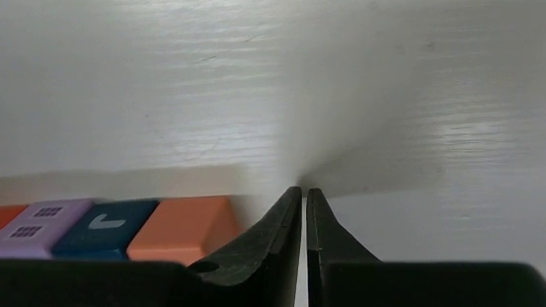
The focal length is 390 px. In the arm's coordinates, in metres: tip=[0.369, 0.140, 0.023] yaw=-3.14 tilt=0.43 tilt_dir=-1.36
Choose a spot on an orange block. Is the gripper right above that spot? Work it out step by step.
Orange block: at (186, 229)
Going straight down, the gripper lands at: (305, 191)
Offset right in the image ≈ -0.041 m
Offset up in the image ≈ -0.006 m
Image right, in the arm's axes = (cos(yaw), sin(yaw)) = (cos(-3.14), sin(-3.14)) = (-1.000, -0.002)
Image up, in the arm's axes = (-sin(yaw), cos(yaw)) = (0.002, -1.000)
Move = offset right · image right + offset up · image up = -0.041 · (-1.000, -0.002) + (-0.006) · (0.002, -1.000) = (0.041, 0.006) m
Goal = tip + move = (0.369, 0.140) + (0.041, 0.006) = (0.410, 0.146) m
Distance to move = √(0.041² + 0.006²) = 0.041 m
Lined up (within 0.02 m)? 0.041 ≥ 0.02, so no
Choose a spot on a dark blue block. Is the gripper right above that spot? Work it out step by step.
Dark blue block: at (103, 234)
Going straight down, the gripper lands at: (305, 191)
Offset right in the image ≈ -0.073 m
Offset up in the image ≈ -0.010 m
Image right, in the arm's axes = (cos(yaw), sin(yaw)) = (cos(-3.14), sin(-3.14)) = (-1.000, -0.002)
Image up, in the arm's axes = (-sin(yaw), cos(yaw)) = (0.002, -1.000)
Move = offset right · image right + offset up · image up = -0.073 · (-1.000, -0.002) + (-0.010) · (0.002, -1.000) = (0.073, 0.010) m
Goal = tip + move = (0.369, 0.140) + (0.073, 0.010) = (0.442, 0.150) m
Distance to move = √(0.073² + 0.010²) = 0.074 m
Lined up (within 0.02 m)? 0.074 ≥ 0.02, so no
